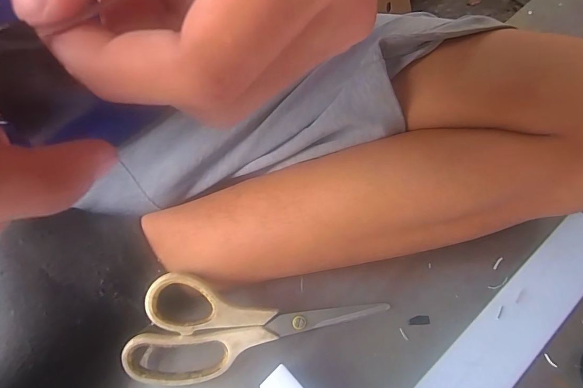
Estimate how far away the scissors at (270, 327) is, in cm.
26.4
